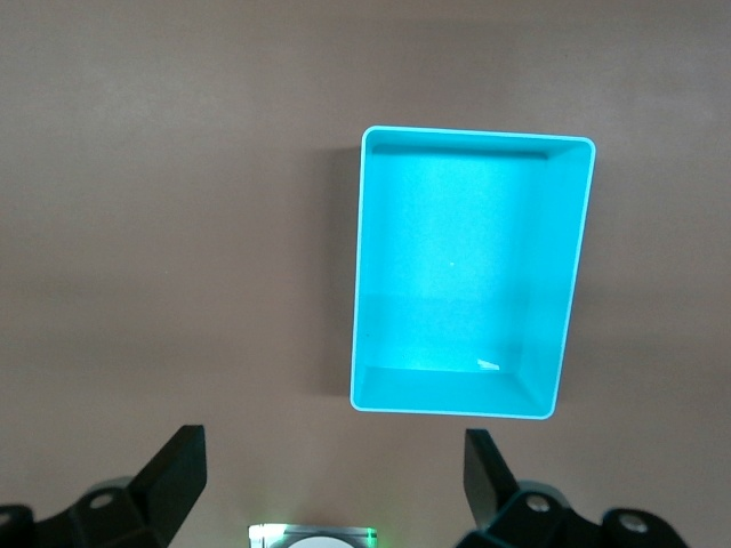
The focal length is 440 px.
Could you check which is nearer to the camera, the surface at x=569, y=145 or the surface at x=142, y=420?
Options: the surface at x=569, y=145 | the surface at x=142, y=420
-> the surface at x=569, y=145
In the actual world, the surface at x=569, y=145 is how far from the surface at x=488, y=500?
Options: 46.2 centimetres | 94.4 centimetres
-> 46.2 centimetres
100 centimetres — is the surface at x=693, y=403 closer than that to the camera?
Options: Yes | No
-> Yes
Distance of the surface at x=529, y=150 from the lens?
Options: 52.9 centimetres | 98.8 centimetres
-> 52.9 centimetres
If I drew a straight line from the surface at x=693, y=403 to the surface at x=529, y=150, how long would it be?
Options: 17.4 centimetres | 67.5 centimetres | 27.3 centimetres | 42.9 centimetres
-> 42.9 centimetres
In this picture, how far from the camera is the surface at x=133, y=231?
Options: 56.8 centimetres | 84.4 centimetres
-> 56.8 centimetres
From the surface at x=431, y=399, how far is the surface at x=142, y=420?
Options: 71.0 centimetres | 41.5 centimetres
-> 41.5 centimetres
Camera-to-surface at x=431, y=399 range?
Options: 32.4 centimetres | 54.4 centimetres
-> 54.4 centimetres
